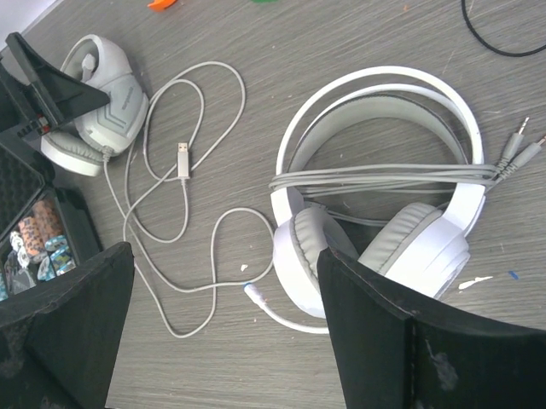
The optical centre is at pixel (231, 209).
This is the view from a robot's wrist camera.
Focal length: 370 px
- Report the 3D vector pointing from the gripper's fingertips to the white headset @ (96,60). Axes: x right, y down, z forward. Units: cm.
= (-17.8, -21.8, 34.2)
